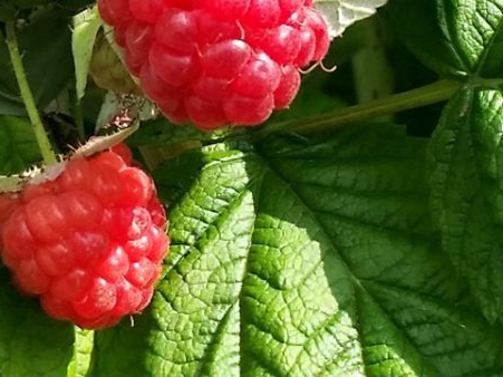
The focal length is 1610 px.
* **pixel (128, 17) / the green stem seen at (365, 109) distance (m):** 0.04
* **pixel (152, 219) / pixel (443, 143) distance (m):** 0.03
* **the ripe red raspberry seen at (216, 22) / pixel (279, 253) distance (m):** 0.04
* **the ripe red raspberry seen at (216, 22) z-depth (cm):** 14
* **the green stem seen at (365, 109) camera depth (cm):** 18
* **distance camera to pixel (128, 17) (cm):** 14
